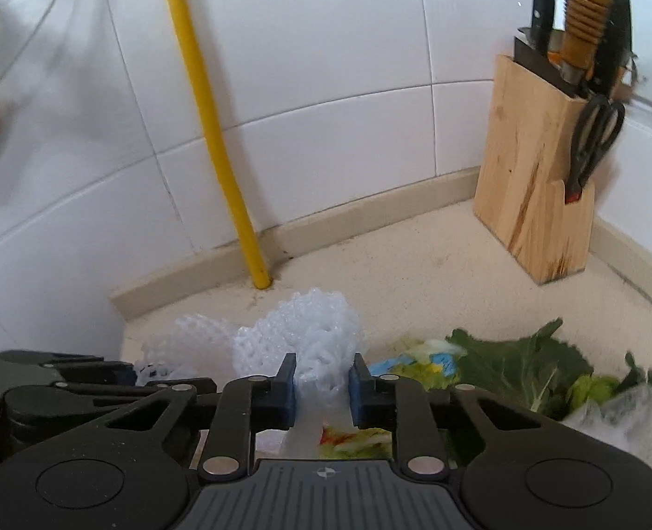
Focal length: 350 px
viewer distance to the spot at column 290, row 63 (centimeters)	32
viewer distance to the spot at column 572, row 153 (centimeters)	24
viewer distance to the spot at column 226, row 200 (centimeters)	35
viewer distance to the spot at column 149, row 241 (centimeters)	36
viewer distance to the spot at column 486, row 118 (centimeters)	42
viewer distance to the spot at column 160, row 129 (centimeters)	31
